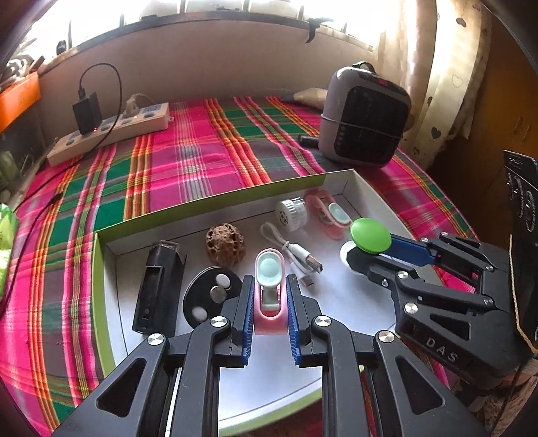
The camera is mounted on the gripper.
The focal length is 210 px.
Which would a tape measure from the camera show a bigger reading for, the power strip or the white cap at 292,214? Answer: The power strip.
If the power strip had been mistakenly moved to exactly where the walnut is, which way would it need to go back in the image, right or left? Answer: Left.
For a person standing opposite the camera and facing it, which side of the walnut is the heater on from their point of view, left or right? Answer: Left.
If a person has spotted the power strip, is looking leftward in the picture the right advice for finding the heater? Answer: No.
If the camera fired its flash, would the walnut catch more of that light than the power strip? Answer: Yes.
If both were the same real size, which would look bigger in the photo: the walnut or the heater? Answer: The walnut.
